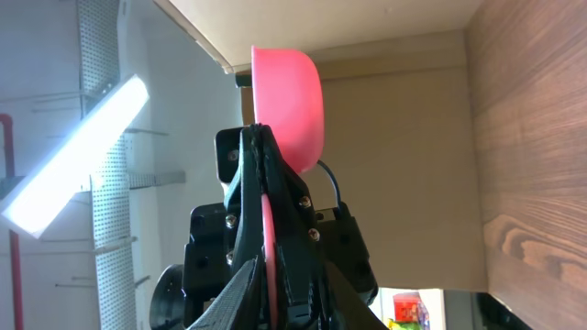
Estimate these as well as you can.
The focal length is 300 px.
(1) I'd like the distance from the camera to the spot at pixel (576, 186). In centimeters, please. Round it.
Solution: 49 cm.
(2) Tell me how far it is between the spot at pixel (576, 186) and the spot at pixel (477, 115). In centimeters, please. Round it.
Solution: 41 cm.
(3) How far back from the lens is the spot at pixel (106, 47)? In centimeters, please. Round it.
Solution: 231 cm.
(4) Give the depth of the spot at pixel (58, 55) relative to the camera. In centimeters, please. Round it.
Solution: 212 cm.
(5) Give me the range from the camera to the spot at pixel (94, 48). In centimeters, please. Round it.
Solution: 221 cm.
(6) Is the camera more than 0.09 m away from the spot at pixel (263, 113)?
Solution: Yes.
